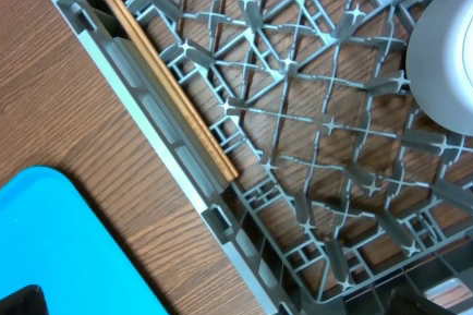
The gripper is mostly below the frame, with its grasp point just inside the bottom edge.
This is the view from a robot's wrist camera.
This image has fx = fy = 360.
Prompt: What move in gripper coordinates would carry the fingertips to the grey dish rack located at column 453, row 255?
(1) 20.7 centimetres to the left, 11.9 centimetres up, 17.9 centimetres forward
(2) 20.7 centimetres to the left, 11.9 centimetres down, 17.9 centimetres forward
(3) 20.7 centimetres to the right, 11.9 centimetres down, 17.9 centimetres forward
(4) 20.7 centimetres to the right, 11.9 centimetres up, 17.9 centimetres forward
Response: (3)

